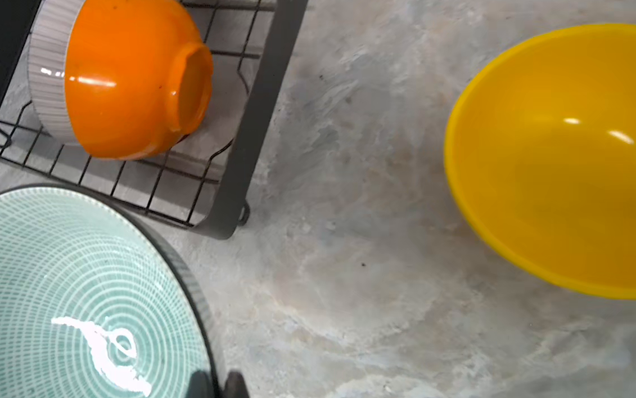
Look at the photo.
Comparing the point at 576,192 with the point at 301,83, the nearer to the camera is the point at 576,192.
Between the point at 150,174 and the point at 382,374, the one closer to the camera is the point at 382,374.
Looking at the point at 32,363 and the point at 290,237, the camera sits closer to the point at 32,363.
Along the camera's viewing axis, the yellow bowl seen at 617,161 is 23.8 centimetres out.
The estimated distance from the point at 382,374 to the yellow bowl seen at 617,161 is 16.1 centimetres.
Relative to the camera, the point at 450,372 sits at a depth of 24.2 centimetres.
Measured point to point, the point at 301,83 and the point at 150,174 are 14.0 centimetres apart.
